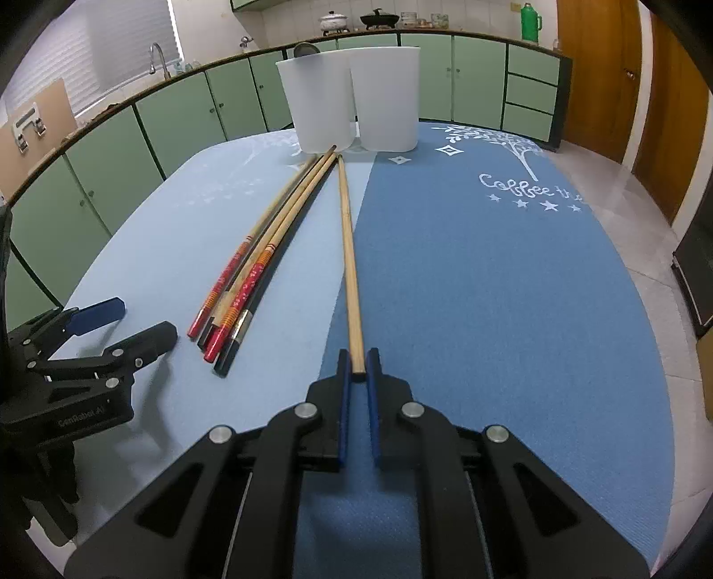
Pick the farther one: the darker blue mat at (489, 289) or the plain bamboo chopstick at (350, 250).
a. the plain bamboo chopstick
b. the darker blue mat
a
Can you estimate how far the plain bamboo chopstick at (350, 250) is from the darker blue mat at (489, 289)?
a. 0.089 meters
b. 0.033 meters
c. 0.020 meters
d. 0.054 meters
a
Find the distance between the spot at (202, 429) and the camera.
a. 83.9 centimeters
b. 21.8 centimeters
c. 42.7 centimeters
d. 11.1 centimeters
d
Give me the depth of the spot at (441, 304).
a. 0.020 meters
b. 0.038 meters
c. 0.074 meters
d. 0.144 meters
d
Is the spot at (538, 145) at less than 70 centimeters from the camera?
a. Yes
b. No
b
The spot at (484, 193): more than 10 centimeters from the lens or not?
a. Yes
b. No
a
